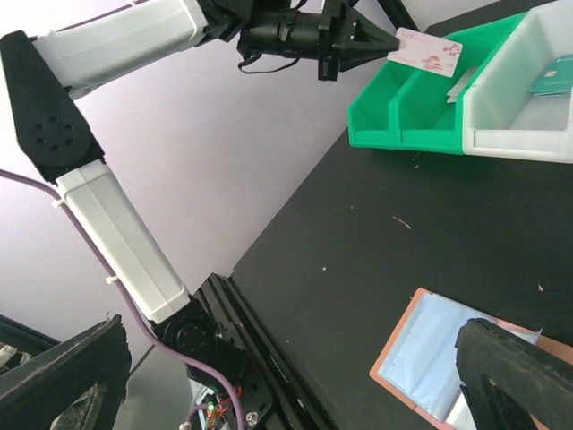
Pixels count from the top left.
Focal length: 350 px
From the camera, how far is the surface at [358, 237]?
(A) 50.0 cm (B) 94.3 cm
(A) 50.0 cm
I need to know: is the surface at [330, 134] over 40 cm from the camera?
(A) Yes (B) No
(A) Yes
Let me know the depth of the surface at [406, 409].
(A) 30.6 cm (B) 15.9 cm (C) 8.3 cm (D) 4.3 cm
(A) 30.6 cm
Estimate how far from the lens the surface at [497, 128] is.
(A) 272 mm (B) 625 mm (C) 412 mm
(C) 412 mm
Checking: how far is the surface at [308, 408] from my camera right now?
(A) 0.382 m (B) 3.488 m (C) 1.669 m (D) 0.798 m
(A) 0.382 m
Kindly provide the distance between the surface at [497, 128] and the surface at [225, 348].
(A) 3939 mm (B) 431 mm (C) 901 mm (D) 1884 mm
(B) 431 mm
